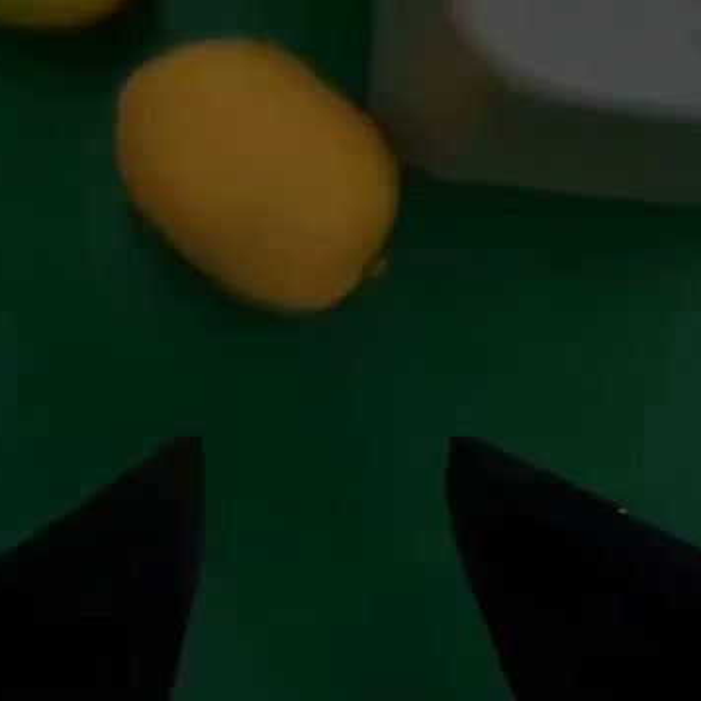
Could you work out how far sideways the hand needs to shift to line up with the orange citrus seen at (259, 179)? Roughly is fine. -> 14 mm to the left
Advance the TCP 100 mm along its approach direction: would it remain short of the orange citrus seen at (259, 179)? Return a boolean. -> false
In the wrist image, what vertical offset does the orange citrus seen at (259, 179) have from the end effector's pointing axis? Roughly is fine. -> 42 mm up
